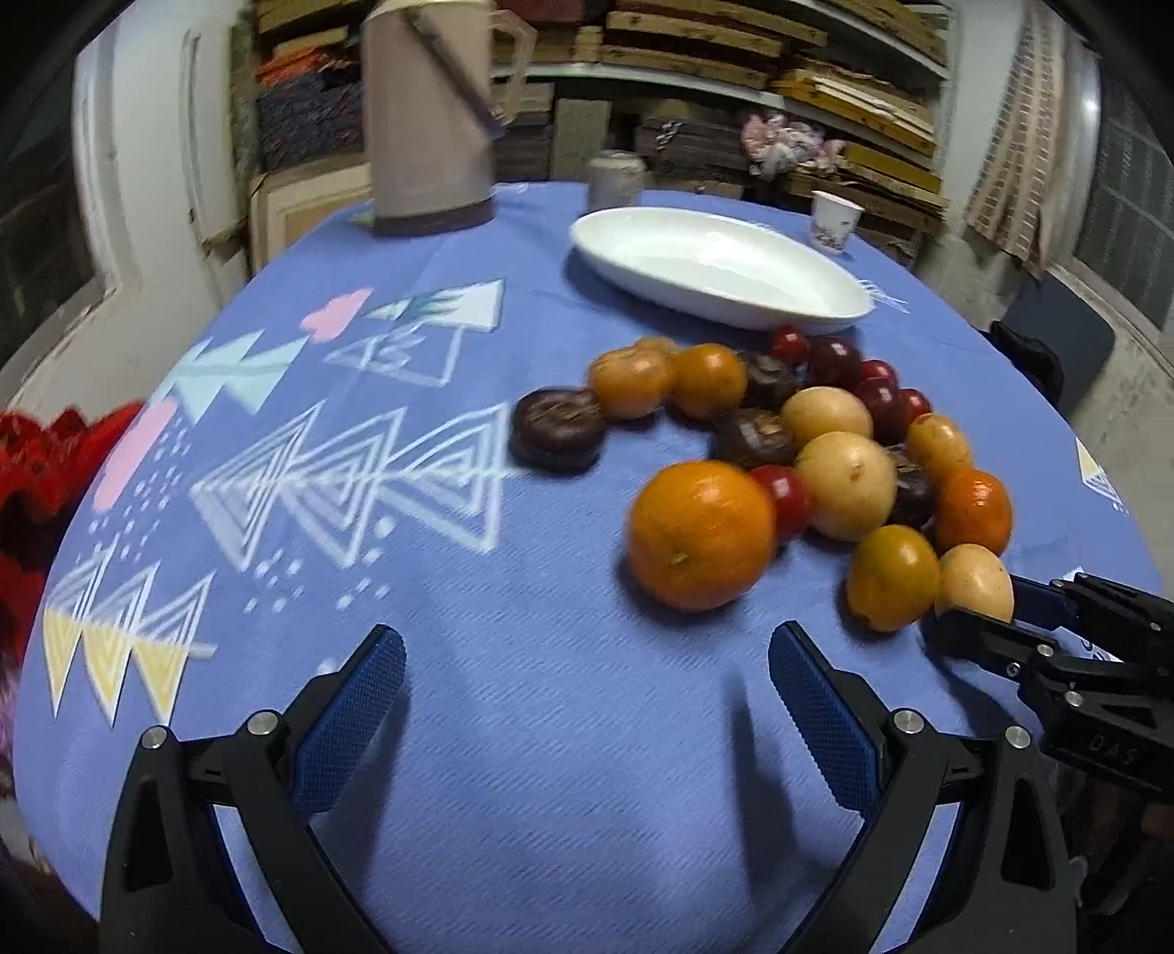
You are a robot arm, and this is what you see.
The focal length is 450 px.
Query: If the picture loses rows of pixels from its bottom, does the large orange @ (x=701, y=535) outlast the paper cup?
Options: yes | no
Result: no
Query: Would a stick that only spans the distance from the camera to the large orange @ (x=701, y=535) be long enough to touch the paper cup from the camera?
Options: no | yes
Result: no
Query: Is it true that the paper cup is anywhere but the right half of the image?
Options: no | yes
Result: no
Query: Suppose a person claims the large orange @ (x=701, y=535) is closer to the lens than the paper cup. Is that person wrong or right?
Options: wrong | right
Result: right
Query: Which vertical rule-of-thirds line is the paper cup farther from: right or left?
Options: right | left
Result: left
